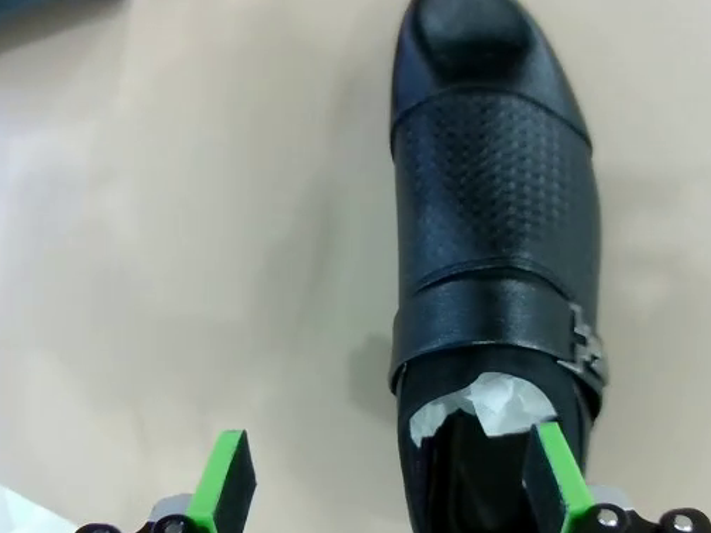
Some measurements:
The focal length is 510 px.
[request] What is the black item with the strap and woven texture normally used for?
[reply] It is worn on the foot to protect and cover it.
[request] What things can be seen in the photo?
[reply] There is a black shoe with some crumpled white paper-like material inside, a pale surface, two green-and-black gripper fingers, and partly visible blue and white things at the corners.
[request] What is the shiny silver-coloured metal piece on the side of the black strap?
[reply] A buckle
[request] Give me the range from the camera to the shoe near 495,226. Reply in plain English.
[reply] Looking through the camera, the shoe near 495,226 is about 16.6 centimeters away.
